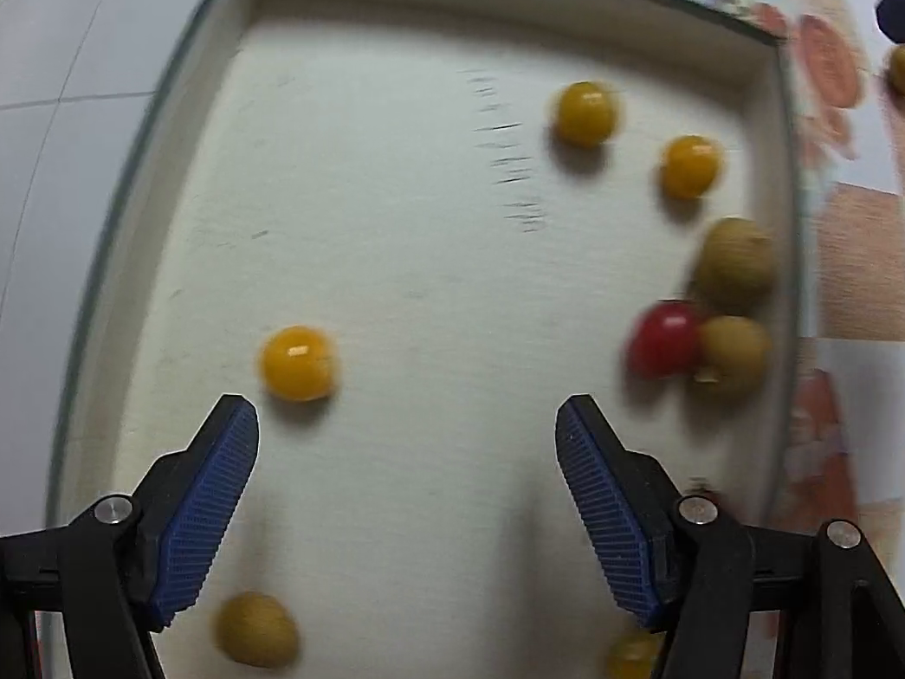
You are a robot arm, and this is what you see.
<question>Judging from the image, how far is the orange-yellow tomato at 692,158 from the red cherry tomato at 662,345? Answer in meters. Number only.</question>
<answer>0.062</answer>
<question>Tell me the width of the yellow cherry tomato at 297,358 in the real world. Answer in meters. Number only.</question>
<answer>0.021</answer>
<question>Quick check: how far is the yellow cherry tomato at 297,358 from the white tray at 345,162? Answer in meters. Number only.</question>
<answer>0.069</answer>
